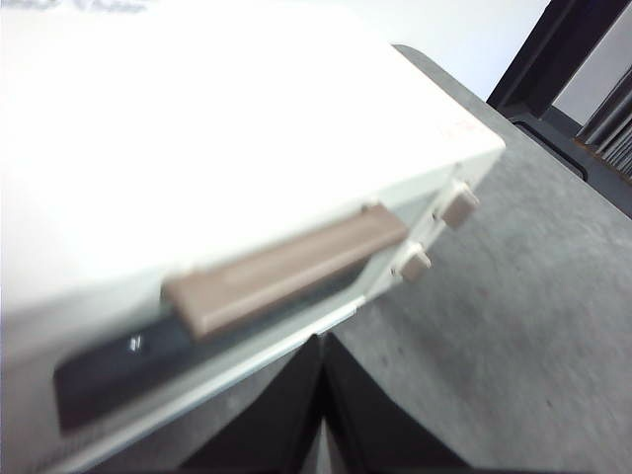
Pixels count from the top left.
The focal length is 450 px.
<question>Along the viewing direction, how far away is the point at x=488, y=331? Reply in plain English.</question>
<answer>50.3 centimeters, roughly.</answer>
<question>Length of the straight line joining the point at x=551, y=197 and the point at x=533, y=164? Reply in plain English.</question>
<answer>I get 9.4 centimeters.</answer>
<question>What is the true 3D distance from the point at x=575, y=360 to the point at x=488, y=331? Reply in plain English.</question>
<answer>Approximately 11.4 centimeters.</answer>
